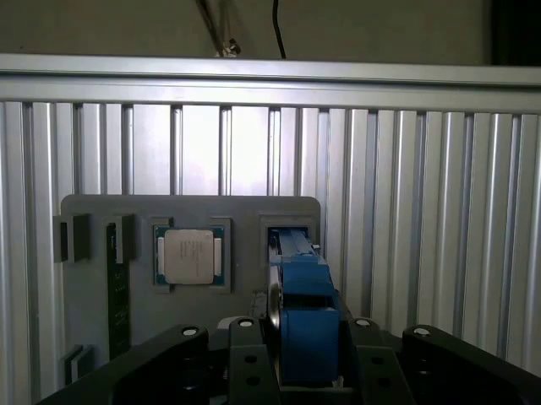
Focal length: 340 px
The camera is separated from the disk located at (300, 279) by 13.8 centimetres.
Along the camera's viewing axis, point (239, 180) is 27.0 centimetres out.
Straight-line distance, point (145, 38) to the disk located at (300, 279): 110.9 centimetres.
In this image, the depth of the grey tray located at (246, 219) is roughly 26.4 centimetres.
